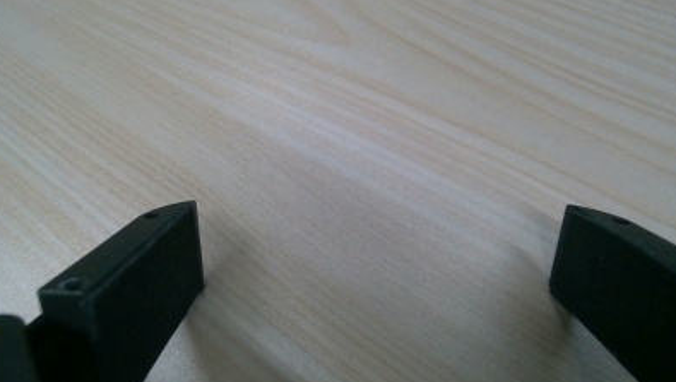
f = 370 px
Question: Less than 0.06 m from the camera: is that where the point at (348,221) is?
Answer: No.

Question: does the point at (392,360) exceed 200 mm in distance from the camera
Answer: No.

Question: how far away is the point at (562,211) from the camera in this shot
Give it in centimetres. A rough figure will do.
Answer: The depth is 11 cm.

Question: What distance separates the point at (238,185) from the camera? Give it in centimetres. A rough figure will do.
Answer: 11 cm or so.

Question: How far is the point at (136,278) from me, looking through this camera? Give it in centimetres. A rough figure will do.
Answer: Maybe 6 cm.

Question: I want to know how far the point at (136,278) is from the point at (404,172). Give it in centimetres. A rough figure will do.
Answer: 8 cm or so.

